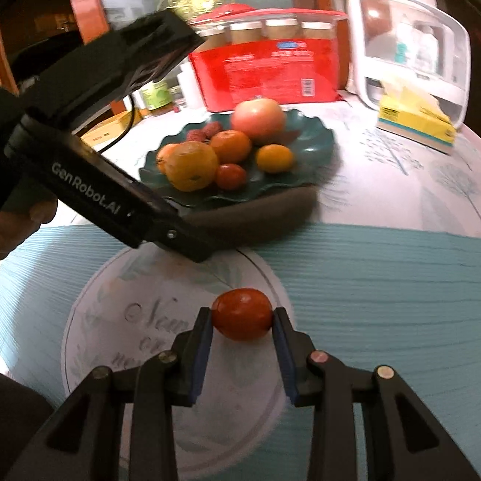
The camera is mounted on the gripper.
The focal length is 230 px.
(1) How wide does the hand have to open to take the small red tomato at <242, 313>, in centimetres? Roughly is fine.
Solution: About 3 cm.
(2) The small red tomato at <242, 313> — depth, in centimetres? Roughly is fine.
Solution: About 11 cm.
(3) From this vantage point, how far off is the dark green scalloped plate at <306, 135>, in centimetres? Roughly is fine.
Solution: It's about 25 cm away.
